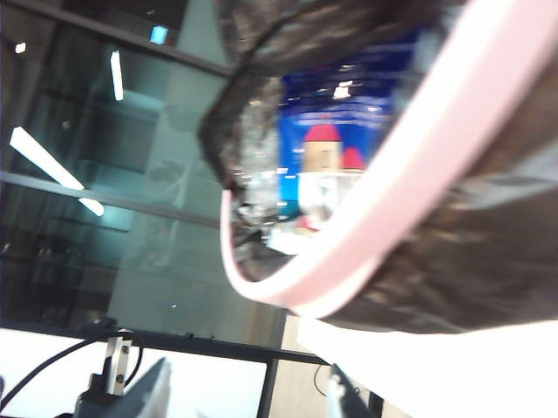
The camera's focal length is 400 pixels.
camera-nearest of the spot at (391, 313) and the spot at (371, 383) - The spot at (391, 313)
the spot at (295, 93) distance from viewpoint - 158 mm
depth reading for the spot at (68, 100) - 2832 mm
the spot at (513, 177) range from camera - 72 mm
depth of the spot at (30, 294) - 2806 mm
